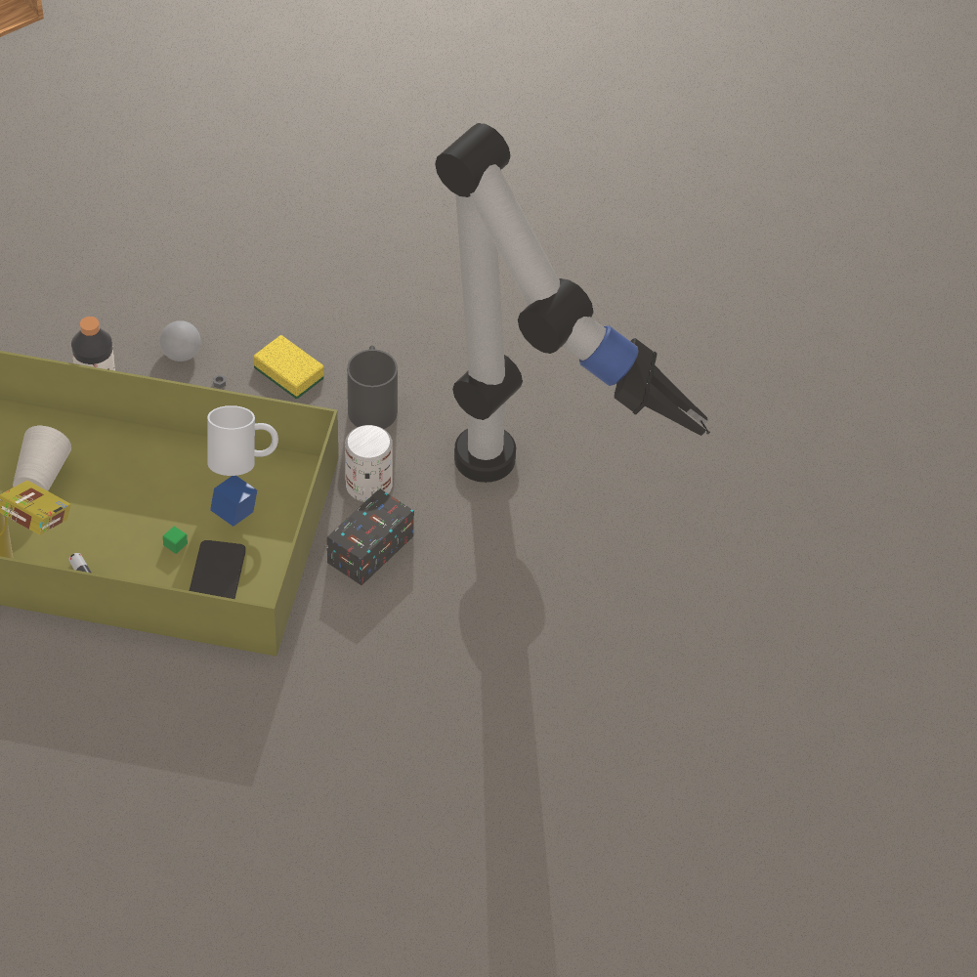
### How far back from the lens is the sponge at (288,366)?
~4.90m.

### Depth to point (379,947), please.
~4.26m.

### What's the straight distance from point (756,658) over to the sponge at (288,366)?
~0.92m.

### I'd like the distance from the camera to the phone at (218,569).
~4.66m.

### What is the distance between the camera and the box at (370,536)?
~4.64m.

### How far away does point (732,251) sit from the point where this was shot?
~5.13m.

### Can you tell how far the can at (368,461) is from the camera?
~4.68m.

